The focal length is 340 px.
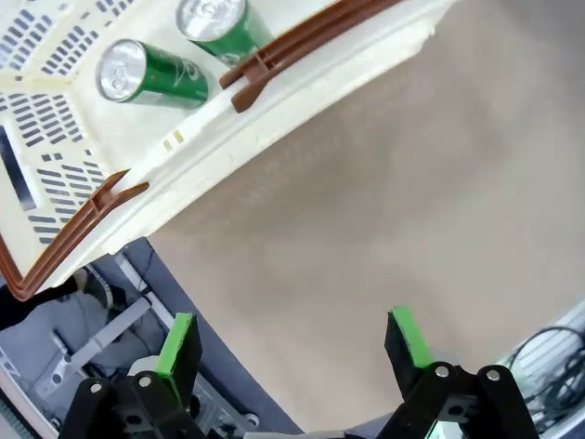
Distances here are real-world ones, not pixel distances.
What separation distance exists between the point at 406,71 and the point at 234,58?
0.170 m

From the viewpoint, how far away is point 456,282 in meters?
0.341

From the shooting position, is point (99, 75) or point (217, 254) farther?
point (217, 254)

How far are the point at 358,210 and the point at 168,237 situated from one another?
0.224m

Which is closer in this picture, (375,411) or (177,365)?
(177,365)

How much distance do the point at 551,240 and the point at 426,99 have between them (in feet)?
0.723

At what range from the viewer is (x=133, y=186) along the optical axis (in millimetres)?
163

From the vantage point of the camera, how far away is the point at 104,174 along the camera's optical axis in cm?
35.9

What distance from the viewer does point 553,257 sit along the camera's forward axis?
313 millimetres

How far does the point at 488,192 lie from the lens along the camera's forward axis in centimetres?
31.5

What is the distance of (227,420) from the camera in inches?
53.66

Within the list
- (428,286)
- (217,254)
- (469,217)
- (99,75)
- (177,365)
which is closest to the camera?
(177,365)

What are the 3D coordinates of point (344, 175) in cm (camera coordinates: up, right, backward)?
(4.5, 5.3, -33.7)

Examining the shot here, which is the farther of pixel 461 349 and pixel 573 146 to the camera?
pixel 461 349

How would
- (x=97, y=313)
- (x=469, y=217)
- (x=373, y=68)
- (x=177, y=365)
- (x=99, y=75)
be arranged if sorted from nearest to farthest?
(x=177, y=365) → (x=99, y=75) → (x=373, y=68) → (x=469, y=217) → (x=97, y=313)

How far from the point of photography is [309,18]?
125 mm

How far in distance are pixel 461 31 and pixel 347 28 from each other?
9.74 inches

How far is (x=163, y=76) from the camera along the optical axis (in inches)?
9.39

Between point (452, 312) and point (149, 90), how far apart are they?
14.94 inches

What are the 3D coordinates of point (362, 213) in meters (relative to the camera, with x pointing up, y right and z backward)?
(0.006, 0.072, -0.343)

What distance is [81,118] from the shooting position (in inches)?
14.17

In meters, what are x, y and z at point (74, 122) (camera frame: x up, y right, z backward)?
(0.122, -0.271, -0.347)

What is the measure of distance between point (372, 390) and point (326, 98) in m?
0.351
